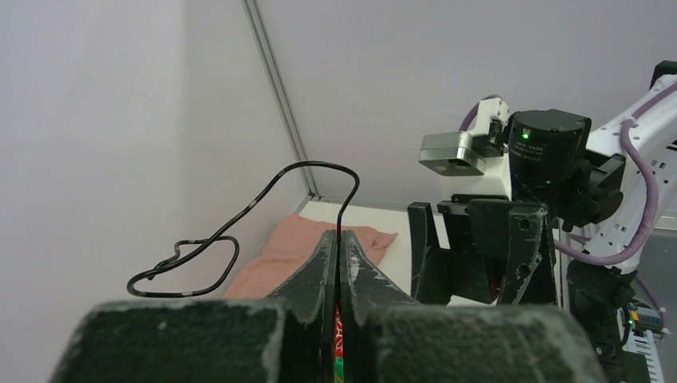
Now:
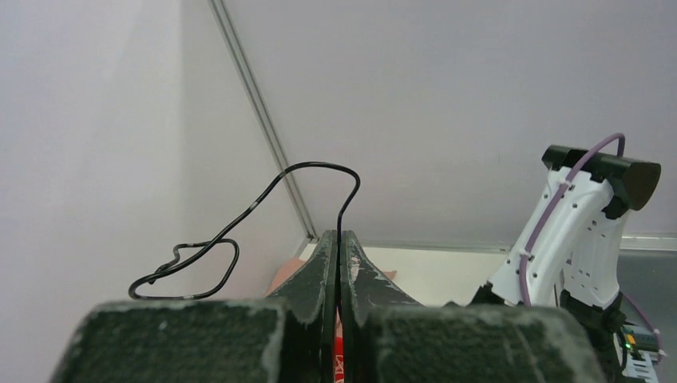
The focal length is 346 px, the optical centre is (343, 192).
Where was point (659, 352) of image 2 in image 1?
[663, 330]
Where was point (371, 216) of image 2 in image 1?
[376, 177]
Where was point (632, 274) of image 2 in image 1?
[643, 253]
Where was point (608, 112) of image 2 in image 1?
[645, 78]
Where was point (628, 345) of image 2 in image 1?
[631, 321]
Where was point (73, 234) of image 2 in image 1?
[63, 167]
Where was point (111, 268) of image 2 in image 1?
[104, 206]
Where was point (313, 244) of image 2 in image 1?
[314, 202]
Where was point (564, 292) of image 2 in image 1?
[574, 261]
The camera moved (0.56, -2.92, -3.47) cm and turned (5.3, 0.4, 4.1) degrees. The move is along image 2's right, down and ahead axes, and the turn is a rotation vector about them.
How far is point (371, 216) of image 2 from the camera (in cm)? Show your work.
In image 1: (376, 177)
Lens distortion: small
With the camera's turn undone = (376, 177) rotated by (-5.3, -0.4, -4.1) degrees = (374, 207)
Shift in y = 207 - 216 = -9 px, too small to triangulate
Depth by eye ≈ 108.3 cm
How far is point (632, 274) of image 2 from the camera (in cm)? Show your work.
In image 1: (643, 253)
Lens distortion: small
With the camera's turn undone = (643, 253) rotated by (-5.3, -0.4, -4.1) degrees = (649, 264)
Shift in x = 649 - 632 = 17 px
Pixels from centre = 649 - 343 = 306 px
Depth = (focal length × move right - pixels from centre × move ahead) / shift = (346 × 0.56 - 306 × (-3.47)) / 17 = (193.76 - (-1061.82)) / 17 = 1255.58 / 17 = 73.9 cm
